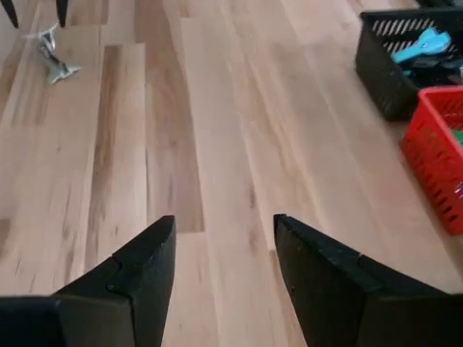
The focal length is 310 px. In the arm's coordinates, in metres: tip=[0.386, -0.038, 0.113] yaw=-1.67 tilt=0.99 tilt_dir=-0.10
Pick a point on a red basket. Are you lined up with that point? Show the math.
Red basket: at (455, 107)
Going straight down, the gripper lands at: (215, 308)
Error right in the image: about 0.199 m
Error up in the image: about 0.144 m
Image right, in the arm's axes = (cos(yaw), sin(yaw)) = (cos(-1.67), sin(-1.67)) = (-0.099, -0.995)
Image up, in the arm's axes = (-sin(yaw), cos(yaw)) = (0.995, -0.099)
Move = error right * image right + error up * image up = 0.199 * (-0.099, -0.995) + 0.144 * (0.995, -0.099) = (0.124, -0.212) m
Goal = tip + move = (0.386, -0.038) + (0.124, -0.212) = (0.510, -0.250) m
Distance to move = sqrt(0.124^2 + (-0.212)^2) = 0.246 m
Lined up (within 0.02 m)? 0.246 >= 0.02, so no
